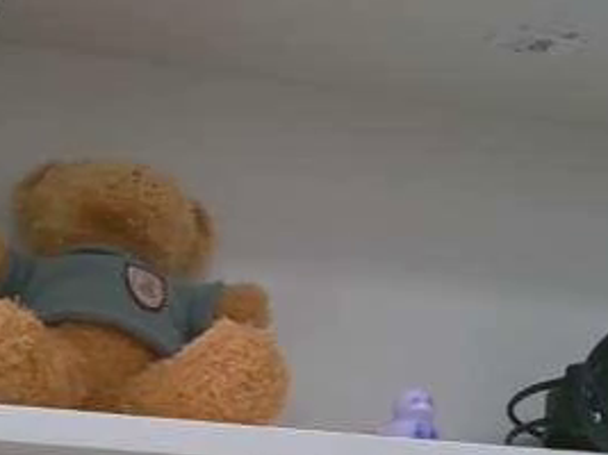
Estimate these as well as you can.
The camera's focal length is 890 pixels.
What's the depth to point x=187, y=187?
Approximately 73cm.
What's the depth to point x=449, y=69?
Approximately 76cm.
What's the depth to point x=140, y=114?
Approximately 74cm.
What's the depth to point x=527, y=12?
Approximately 69cm.
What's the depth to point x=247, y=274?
Approximately 72cm.
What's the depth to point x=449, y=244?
Approximately 78cm.
